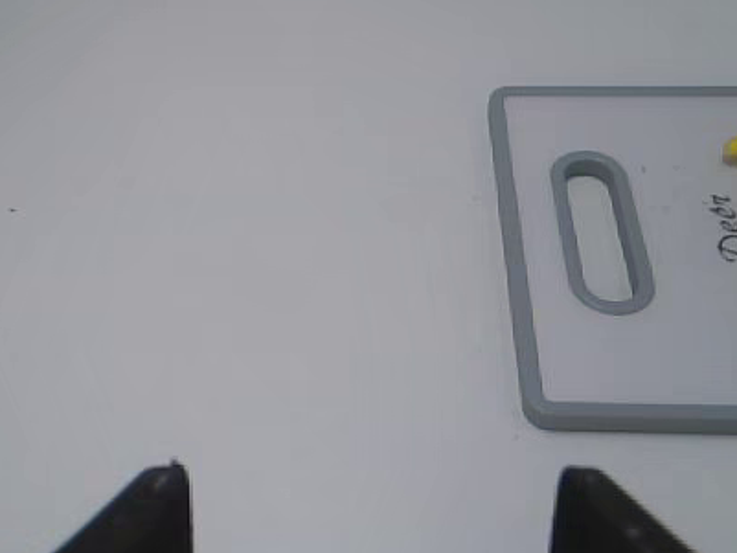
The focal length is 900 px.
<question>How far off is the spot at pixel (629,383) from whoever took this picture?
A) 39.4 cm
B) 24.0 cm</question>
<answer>A</answer>
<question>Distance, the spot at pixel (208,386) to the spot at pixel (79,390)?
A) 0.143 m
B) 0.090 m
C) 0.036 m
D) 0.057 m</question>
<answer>D</answer>
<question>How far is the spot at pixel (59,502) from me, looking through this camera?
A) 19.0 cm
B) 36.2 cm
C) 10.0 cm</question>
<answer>B</answer>
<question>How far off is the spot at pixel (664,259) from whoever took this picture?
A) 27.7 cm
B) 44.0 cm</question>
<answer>B</answer>
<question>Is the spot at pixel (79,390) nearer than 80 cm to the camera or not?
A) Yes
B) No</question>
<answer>A</answer>
